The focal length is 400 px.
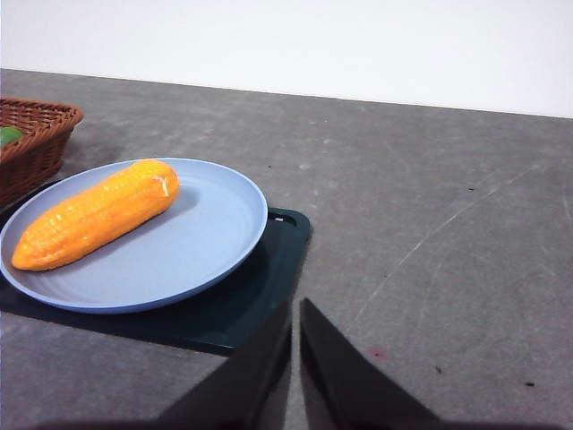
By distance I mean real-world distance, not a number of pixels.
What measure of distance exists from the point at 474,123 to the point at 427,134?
0.101m

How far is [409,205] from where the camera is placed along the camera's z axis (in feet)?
1.322

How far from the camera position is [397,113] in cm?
64.4

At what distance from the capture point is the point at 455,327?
272mm

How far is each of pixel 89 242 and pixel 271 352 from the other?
257mm

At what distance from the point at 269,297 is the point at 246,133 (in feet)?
1.046

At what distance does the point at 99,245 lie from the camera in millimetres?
308

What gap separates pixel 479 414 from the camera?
0.220 metres

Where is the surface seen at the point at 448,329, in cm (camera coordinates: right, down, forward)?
(10.3, 7.7, 27.0)

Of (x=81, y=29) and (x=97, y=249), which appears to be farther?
(x=81, y=29)

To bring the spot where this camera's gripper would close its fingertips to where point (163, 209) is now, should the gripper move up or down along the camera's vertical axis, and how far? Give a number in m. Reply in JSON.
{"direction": "up", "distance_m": 0.034}

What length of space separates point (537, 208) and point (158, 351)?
14.74 inches

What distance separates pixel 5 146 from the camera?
0.345m

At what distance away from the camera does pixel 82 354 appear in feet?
0.805

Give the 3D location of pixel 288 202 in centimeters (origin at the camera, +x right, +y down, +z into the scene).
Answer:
(-0.5, -1.2, 40.3)

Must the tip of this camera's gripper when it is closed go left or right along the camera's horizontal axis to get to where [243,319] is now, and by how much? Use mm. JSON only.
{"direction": "left", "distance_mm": 34}

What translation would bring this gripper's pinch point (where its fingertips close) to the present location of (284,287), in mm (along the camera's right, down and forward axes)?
(-8, 23, 167)

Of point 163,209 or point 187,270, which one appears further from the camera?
point 163,209

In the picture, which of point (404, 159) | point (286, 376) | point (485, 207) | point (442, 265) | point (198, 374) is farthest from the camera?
point (404, 159)

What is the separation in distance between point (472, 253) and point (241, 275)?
0.634ft

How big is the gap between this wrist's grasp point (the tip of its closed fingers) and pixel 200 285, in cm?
14.8

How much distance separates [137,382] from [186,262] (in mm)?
98

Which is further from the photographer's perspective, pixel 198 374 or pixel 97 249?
pixel 97 249

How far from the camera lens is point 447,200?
1.358ft

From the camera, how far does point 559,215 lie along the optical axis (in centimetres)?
39.6

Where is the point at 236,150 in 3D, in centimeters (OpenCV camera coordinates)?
(-7.1, -8.0, 50.5)

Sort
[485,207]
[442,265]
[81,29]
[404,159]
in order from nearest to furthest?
[442,265] → [485,207] → [404,159] → [81,29]
